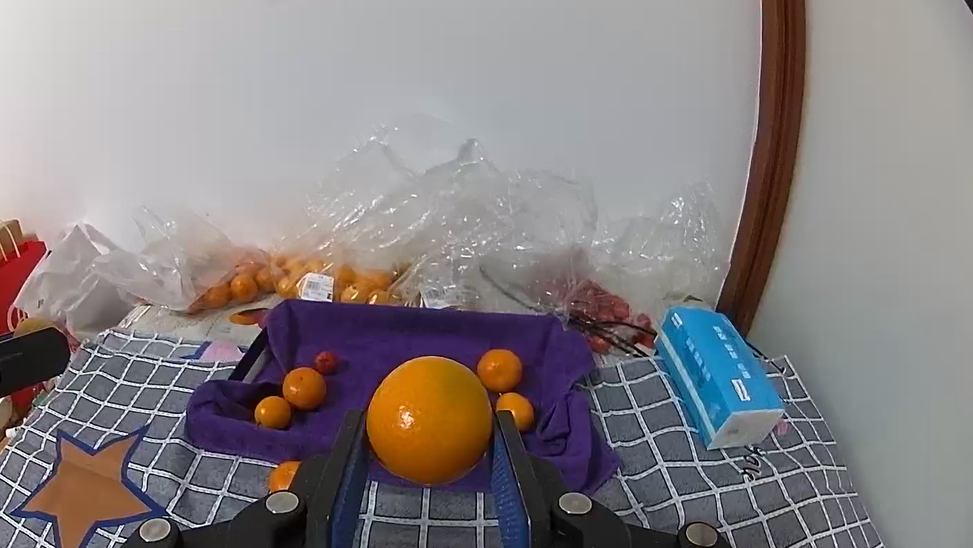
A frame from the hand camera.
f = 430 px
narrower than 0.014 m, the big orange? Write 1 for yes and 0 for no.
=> 0
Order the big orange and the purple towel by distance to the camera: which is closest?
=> The big orange.
